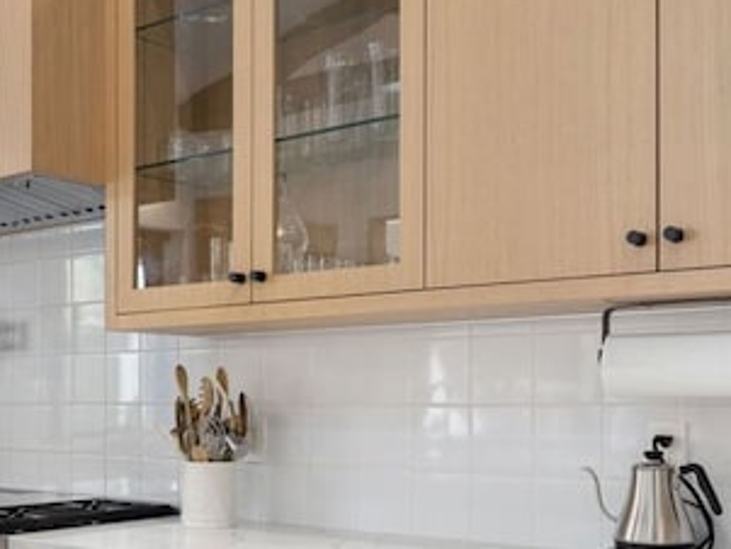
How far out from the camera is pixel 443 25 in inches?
82.9

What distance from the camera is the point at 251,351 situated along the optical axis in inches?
110

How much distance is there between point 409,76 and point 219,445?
99cm

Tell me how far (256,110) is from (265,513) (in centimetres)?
98

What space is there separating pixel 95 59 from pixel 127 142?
0.72 ft

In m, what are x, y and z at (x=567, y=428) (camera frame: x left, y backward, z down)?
(-0.39, -2.27, 0.30)

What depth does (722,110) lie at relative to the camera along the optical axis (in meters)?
1.78

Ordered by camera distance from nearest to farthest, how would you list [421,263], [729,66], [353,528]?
[729,66] → [421,263] → [353,528]

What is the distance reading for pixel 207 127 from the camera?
2.52m

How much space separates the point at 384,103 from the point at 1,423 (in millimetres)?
1803

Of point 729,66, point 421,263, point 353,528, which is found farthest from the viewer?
point 353,528

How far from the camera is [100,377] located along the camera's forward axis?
310 cm

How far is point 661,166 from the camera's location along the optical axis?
1.84 meters

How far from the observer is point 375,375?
2.56m

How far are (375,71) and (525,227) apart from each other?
0.48 meters

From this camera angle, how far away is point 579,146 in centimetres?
192

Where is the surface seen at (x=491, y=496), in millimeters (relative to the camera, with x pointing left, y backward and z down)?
(-253, -2365, 450)

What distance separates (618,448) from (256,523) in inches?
36.5

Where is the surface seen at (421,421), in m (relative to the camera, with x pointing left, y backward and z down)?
(-0.12, -2.48, 0.31)

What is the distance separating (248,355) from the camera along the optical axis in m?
2.78

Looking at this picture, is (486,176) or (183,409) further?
(183,409)

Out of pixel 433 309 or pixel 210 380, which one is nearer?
pixel 433 309

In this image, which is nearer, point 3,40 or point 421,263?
point 421,263
